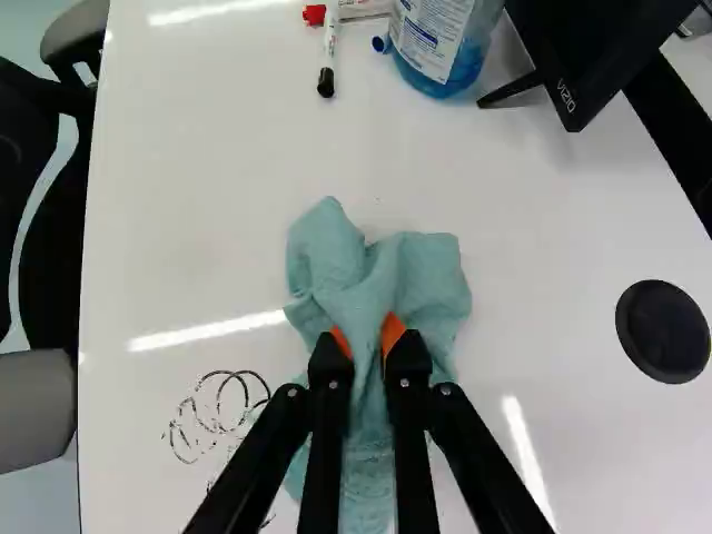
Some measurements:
### How do the spot at pixel (68, 135) and the spot at pixel (663, 445) compare, which is closer to the camera? Answer in a sentence.
The spot at pixel (68, 135) and the spot at pixel (663, 445) differ in depth, and the closer of them is the spot at pixel (663, 445).

### Please give distance of the spot at pixel (290, 105) from the spot at pixel (68, 135). Roughly is fine. Answer in a sentence.
The distance separating the spot at pixel (290, 105) and the spot at pixel (68, 135) is roughly 563 millimetres.

### Tell me how far into the scene the spot at pixel (327, 266) sits, measured from the camera. Roughly is fine. Answer in a sentence.
In camera coordinates, the spot at pixel (327, 266) has a depth of 166 millimetres.

### What's the depth to the spot at pixel (101, 427)? Roughly is fine. Answer in a sentence.
The spot at pixel (101, 427) sits 208 millimetres from the camera.

### What is the Euclidean distance between the spot at pixel (409, 458) and the spot at pixel (663, 445)? Roughly is fine. Answer in a sentence.
From the spot at pixel (409, 458) to the spot at pixel (663, 445) it is 258 millimetres.

### Is the spot at pixel (335, 502) or is the spot at pixel (290, 105) the farther one from the camera? Answer in a sentence.
Between the spot at pixel (335, 502) and the spot at pixel (290, 105), the object deeper in the scene is the spot at pixel (290, 105).

### The spot at pixel (101, 427) and the spot at pixel (327, 266): distance? Roughly is fine. Answer in a sentence.
A straight line from the spot at pixel (101, 427) to the spot at pixel (327, 266) would be 232 millimetres long.

